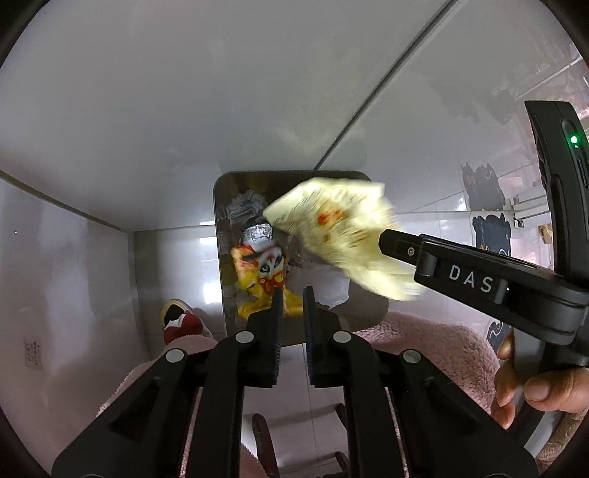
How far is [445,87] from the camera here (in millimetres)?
109

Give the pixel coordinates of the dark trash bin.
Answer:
(221, 257)

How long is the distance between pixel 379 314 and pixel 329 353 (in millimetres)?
215

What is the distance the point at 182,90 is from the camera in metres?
0.105

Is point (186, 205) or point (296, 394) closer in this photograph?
point (186, 205)

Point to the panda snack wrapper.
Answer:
(263, 274)

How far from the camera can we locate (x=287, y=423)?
0.531 metres

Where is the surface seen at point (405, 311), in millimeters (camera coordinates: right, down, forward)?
(360, 242, 647)

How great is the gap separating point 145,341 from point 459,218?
116.0 cm

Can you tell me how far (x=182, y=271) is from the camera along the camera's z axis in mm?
520

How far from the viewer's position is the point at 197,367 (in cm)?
6.3

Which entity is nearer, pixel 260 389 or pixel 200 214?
pixel 200 214

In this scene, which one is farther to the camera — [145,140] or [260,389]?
[260,389]

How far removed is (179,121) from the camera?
0.135 meters

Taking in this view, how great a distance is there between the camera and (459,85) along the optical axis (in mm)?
102

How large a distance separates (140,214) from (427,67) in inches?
17.34

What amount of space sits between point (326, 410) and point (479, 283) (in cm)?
74.1

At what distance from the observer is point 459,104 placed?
0.124 metres

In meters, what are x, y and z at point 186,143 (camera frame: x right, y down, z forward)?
(-0.092, -0.080, 0.166)

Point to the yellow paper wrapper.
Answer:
(342,243)
